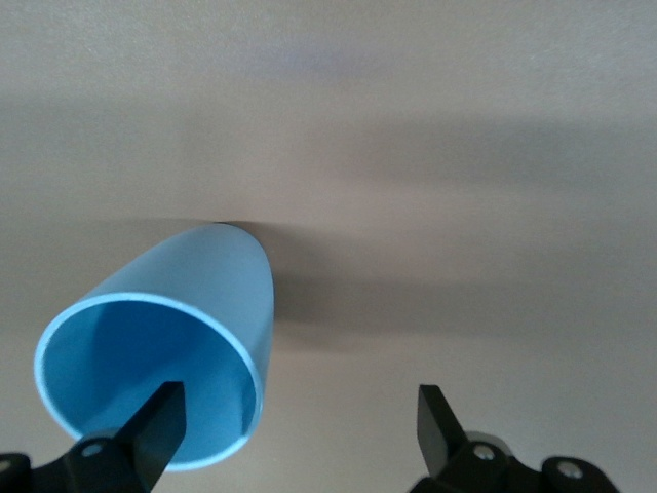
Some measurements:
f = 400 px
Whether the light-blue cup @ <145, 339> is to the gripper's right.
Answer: no
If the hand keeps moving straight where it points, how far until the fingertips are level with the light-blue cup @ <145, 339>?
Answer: Something like 0.031 m.
